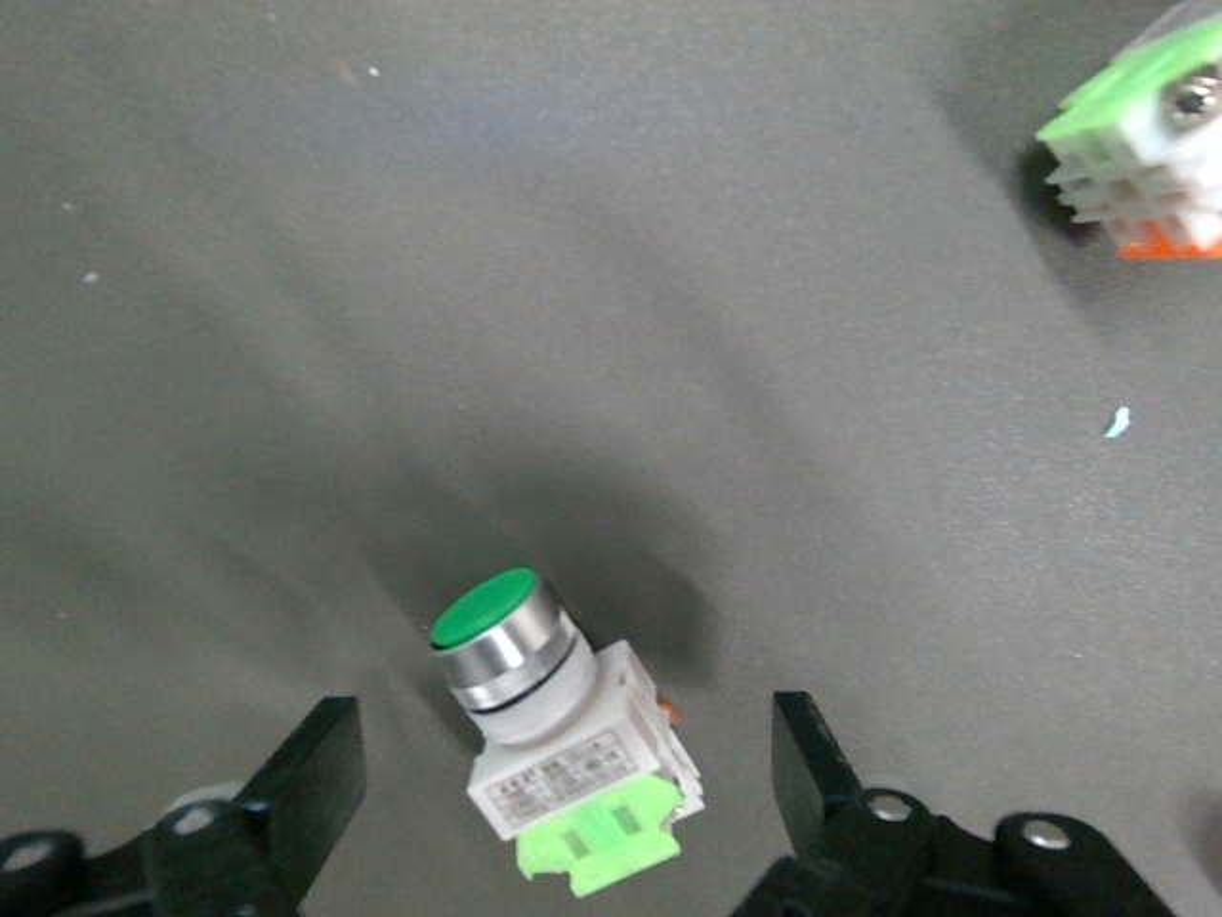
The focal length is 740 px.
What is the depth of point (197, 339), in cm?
14.9
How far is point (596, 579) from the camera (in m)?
0.163
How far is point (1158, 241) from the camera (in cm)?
12.4
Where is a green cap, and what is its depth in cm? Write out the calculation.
Pixel: (493, 600)
Opposite edges: (431, 642), (534, 573)
Size in pixels = √((534 − 431)² + (642 − 573)²) = 124 px
True size ≈ 2.4 cm
Depth = focal length × true size / size in pixels = 740 × 2.4 / 124 = 14.3 cm
